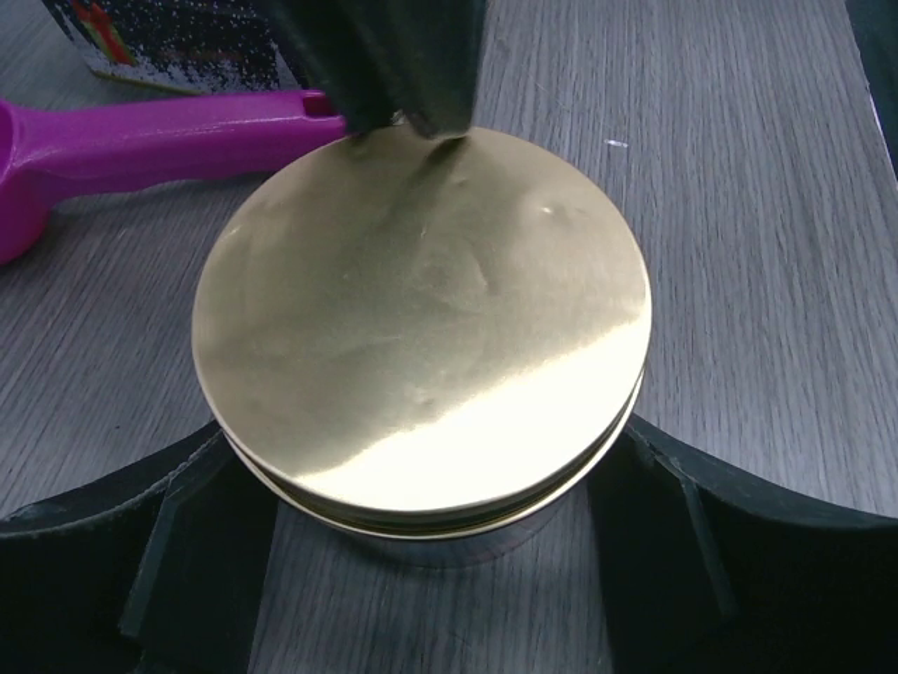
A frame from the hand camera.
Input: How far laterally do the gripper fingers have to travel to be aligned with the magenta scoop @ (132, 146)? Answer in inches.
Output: I'd say 4.0 inches left.
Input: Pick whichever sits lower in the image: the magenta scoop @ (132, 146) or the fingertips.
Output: In the image, the fingertips appear lower than the magenta scoop @ (132, 146).
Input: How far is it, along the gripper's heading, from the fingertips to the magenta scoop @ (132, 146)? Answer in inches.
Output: Something like 3.3 inches.
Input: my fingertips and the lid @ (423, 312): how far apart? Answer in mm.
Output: I estimate 60 millimetres.
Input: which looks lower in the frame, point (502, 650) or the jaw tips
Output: Point (502, 650) is lower in the frame.
